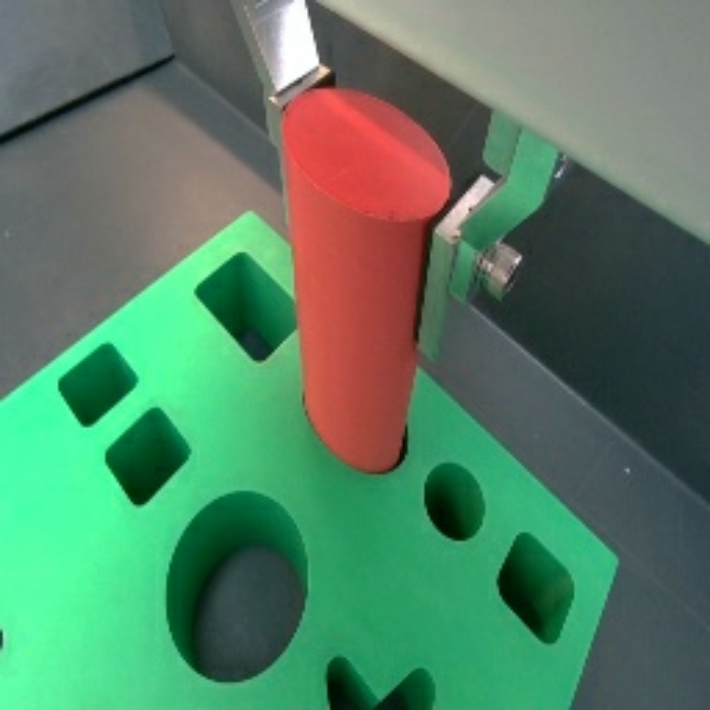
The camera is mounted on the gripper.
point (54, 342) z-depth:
26.0 cm
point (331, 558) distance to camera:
17.1 cm
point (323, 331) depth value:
13.9 cm
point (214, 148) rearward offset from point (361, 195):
25.1 cm
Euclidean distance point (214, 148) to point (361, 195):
29.3 cm
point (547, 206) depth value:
25.7 cm
